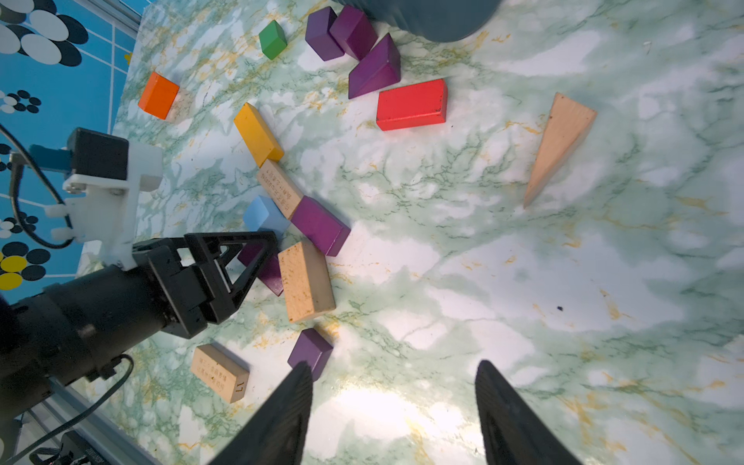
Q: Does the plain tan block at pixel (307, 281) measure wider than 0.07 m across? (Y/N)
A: N
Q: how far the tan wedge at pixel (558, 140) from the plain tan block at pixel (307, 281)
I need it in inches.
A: 7.9
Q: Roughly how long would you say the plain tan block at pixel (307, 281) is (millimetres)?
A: 61
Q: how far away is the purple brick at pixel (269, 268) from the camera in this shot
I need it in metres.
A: 0.262
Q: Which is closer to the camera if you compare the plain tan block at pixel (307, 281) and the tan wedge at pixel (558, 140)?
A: tan wedge
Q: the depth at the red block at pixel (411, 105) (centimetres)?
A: 21.9
